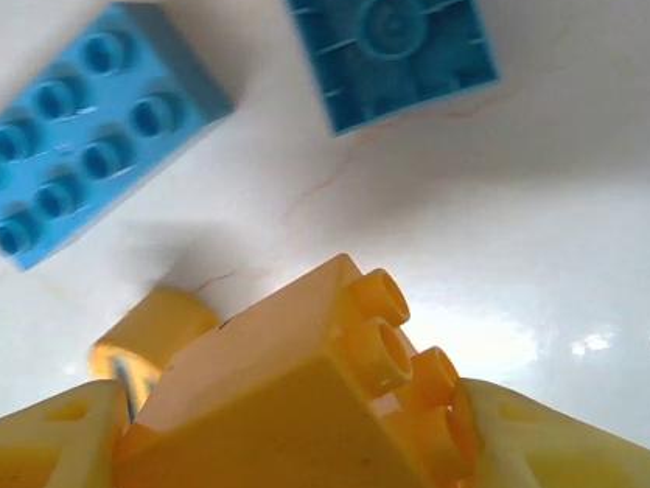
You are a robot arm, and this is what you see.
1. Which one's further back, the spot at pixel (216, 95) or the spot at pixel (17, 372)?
The spot at pixel (17, 372).
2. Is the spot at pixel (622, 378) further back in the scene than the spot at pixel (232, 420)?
Yes.
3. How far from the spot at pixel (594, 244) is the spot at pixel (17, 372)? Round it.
Approx. 16 cm.
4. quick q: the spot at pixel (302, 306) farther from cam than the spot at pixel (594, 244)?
No.
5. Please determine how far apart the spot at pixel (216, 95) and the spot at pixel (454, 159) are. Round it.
Approx. 5 cm.
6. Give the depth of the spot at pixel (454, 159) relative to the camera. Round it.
Approx. 14 cm.
